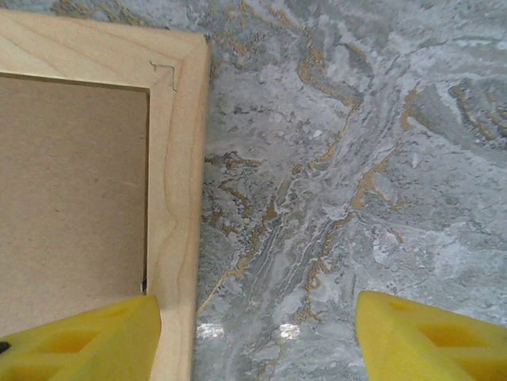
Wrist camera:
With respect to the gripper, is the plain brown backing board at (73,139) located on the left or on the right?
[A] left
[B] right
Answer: A
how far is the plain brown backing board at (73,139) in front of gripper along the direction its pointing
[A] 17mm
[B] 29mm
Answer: A
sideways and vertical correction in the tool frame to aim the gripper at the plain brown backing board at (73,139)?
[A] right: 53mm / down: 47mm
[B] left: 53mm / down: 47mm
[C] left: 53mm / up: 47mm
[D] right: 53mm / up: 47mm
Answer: C
